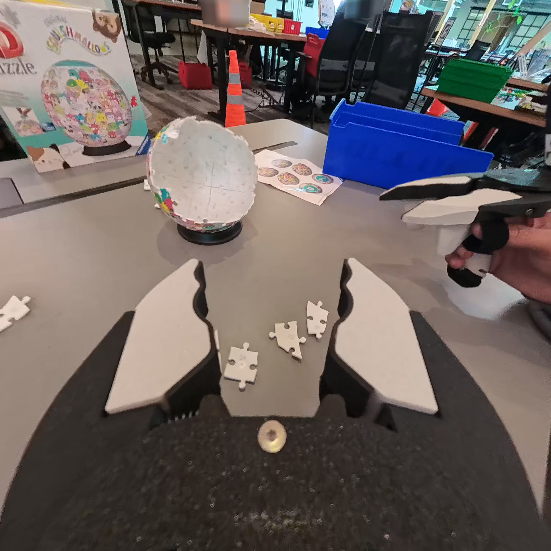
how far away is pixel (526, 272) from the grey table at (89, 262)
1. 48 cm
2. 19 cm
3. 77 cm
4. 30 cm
1
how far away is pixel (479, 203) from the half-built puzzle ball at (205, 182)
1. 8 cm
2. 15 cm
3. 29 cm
3
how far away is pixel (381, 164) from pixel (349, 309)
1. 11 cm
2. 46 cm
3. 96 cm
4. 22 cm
2
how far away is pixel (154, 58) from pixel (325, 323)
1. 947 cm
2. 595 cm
2
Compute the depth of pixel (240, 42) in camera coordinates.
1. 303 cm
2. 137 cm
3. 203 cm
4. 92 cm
3
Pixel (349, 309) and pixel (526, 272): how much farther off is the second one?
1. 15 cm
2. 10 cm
1
